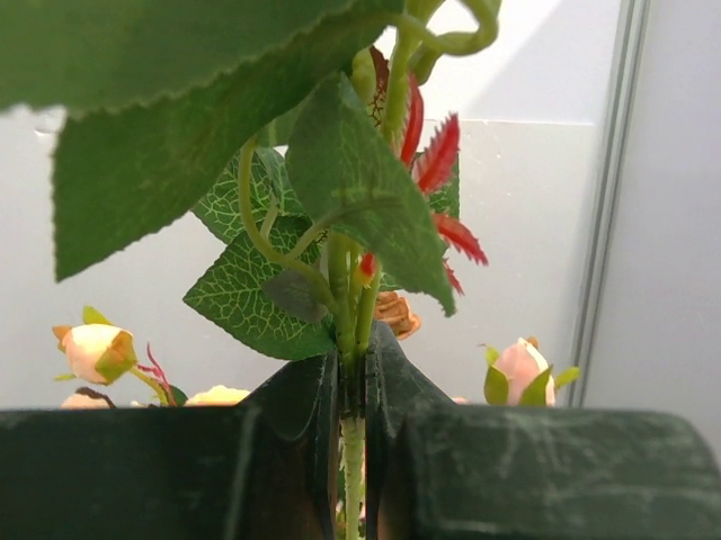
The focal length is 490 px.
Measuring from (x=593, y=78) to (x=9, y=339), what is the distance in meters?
0.889

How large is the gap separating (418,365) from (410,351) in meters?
0.031

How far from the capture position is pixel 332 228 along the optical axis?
9.2cm

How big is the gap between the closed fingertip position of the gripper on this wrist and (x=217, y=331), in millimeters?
451

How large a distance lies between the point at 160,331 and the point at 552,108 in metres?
0.668

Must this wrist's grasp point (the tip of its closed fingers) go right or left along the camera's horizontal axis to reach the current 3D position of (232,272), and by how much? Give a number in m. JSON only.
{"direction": "left", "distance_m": 0.024}

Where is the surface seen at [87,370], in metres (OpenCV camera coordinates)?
(-0.115, 0.042, 0.202)

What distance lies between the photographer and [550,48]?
745 mm

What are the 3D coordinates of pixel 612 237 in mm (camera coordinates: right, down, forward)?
(463, -59, 891)

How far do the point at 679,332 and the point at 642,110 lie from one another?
378mm

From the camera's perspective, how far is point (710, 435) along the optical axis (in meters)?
0.787

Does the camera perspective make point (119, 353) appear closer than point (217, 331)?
Yes

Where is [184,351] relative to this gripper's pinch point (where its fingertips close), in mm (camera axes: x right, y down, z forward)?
(-197, 74, 402)

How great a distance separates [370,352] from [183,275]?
0.459m

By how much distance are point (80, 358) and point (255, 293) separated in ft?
0.443

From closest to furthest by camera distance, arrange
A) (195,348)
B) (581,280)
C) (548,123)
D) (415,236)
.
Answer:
(415,236) < (195,348) < (548,123) < (581,280)

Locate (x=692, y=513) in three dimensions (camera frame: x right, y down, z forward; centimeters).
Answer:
(2.0, 1.5, 3.0)

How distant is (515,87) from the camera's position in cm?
73.1

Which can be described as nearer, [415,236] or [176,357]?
[415,236]

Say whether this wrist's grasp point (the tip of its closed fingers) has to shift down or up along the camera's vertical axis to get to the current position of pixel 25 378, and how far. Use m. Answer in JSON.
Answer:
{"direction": "down", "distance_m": 0.089}

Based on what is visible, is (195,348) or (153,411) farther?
(195,348)

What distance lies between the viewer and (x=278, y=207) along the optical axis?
0.101 metres

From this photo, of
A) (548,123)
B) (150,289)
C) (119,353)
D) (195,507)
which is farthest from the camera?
(548,123)

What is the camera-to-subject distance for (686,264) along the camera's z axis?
2.585 ft

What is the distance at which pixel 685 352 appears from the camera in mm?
804

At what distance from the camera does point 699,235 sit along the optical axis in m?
0.766

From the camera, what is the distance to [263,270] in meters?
0.107
